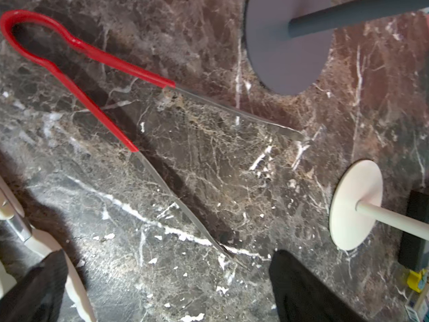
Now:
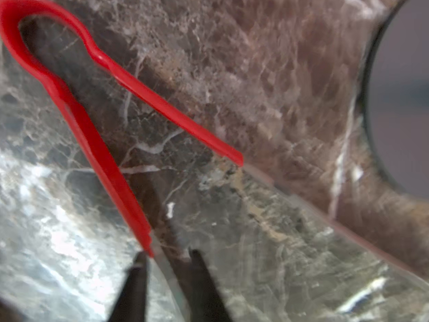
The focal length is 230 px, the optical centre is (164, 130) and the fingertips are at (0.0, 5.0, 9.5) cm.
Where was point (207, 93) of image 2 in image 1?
[152, 48]
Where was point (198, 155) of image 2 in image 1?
[153, 89]
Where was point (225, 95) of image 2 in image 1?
[163, 48]
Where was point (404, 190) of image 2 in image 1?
[275, 92]
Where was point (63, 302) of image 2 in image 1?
[86, 197]
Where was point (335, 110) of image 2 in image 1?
[230, 48]
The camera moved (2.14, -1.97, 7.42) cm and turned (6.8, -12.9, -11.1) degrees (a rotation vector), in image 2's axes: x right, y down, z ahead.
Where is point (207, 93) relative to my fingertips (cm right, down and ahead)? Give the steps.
Match in image 1: (152, 48)
Lens distortion: small, but non-square pixels can throw off triangulation
Estimated depth ≈ 12.8 cm
Right of the camera ≈ 2.4 cm
Down from the camera ≈ -1.9 cm
Offset = (right, down, depth) − fingertips = (2.4, -1.9, 12.8) − (0.0, 5.0, 9.5) = (2.4, -6.9, 3.3) cm
Between the fingers? no
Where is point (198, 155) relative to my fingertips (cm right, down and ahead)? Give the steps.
Match in image 1: (153, 89)
Lens distortion: small, but non-square pixels can throw off triangulation
Estimated depth ≈ 13.0 cm
Right of the camera = (x − centre x) × depth ÷ focal length = (198 − 164) × 13.0 ÷ 230 = 1.9 cm
Down from the camera = (y − centre y) × depth ÷ focal length = (155 − 130) × 13.0 ÷ 230 = 1.4 cm
Offset = (right, down, depth) − fingertips = (1.9, 1.4, 13.0) − (0.0, 5.0, 9.5) = (1.9, -3.6, 3.5) cm
Between the fingers? no
